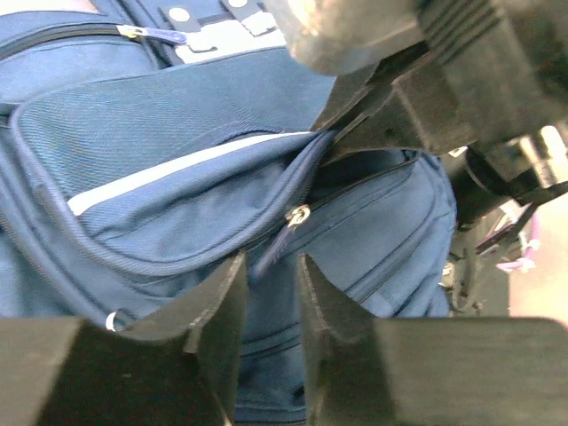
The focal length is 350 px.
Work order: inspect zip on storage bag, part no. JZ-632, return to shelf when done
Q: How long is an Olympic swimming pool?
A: An Olympic swimming pool is 50 metres long.
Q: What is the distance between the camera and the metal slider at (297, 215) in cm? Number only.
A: 15.8
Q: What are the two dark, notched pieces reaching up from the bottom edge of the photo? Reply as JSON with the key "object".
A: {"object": "gripper fingers"}
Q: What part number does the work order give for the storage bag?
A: The part number given is JZ-632.
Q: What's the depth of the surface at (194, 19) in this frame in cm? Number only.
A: 28.8
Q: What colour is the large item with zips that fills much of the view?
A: It is dark blue.
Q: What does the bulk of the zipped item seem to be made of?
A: Woven fabric
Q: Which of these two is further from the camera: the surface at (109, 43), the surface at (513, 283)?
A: surface at (513, 283)
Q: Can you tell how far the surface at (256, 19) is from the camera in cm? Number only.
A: 30.6
